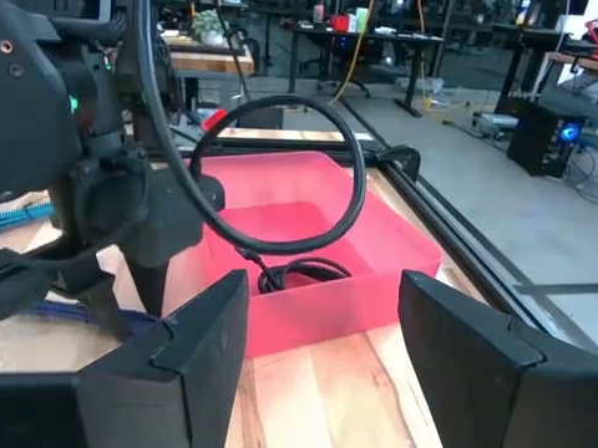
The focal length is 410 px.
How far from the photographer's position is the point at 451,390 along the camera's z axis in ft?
0.263

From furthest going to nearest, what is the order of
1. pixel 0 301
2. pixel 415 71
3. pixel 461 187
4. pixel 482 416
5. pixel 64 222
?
pixel 415 71, pixel 461 187, pixel 64 222, pixel 0 301, pixel 482 416

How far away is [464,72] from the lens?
4920mm

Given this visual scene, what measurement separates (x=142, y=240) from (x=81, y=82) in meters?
0.091

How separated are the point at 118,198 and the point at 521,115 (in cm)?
373.2

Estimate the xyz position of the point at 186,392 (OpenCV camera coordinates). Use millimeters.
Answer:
(-17, 26, 61)

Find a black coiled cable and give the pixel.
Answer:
(298, 268)

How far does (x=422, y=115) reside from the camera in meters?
4.481

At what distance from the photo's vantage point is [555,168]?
3.097 m

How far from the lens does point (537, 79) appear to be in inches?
146.41

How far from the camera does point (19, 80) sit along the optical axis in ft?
0.526

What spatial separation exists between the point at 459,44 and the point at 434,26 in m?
0.366

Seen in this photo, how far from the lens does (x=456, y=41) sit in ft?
15.269

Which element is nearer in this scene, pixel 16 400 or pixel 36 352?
pixel 16 400

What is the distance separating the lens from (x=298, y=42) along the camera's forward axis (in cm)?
483.1

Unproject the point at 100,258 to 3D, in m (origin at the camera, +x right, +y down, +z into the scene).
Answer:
(-0.196, 0.034, 0.399)

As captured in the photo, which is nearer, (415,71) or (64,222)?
(64,222)

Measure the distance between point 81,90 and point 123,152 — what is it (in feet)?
0.164
